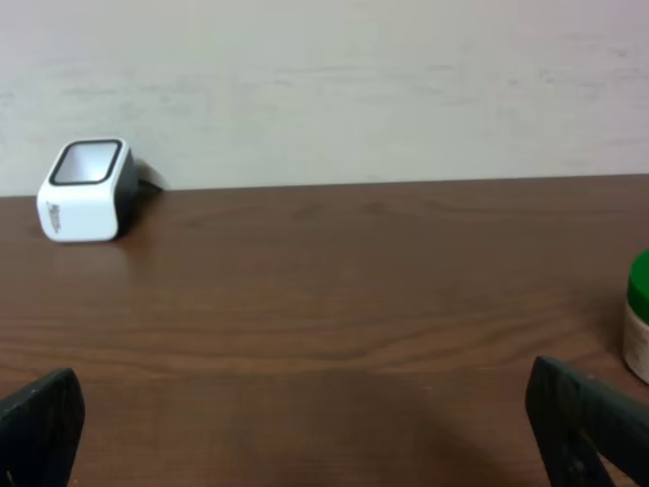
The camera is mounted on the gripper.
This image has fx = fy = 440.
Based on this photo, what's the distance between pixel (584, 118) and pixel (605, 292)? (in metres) Straight line: 0.289 metres.
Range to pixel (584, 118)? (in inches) Its depth is about 23.0 inches.
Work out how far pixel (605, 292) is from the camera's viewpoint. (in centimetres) Its depth is about 40.2 centimetres.
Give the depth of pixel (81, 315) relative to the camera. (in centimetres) 37.5 centimetres from the camera.
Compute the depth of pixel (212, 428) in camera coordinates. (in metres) 0.281 metres.
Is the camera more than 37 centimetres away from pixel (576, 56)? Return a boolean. True
